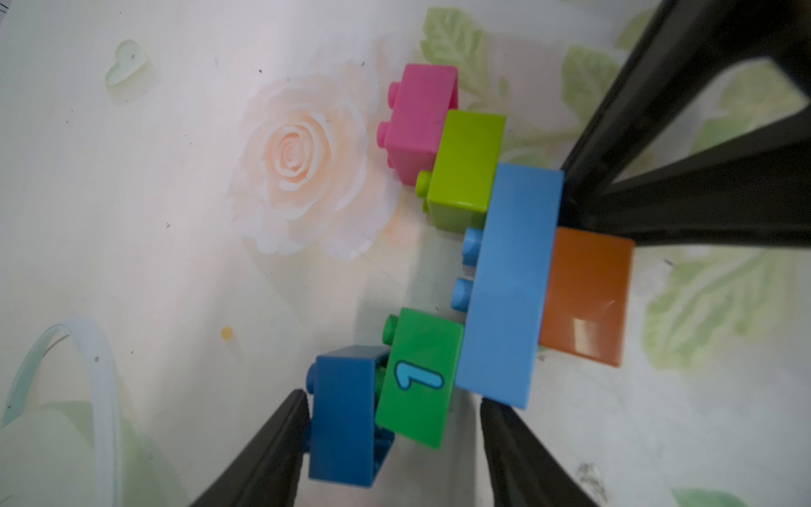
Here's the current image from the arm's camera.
Suppose the orange brick at pixel x=589, y=271 gets bumped rightward in the photo. Does that move it toward the centre?
Answer: no
If the wrist rolled 180 degrees so the camera is upside down, would the green brick at pixel x=423, y=339 show up to the left or right of the orange brick at pixel x=589, y=271?
Answer: right
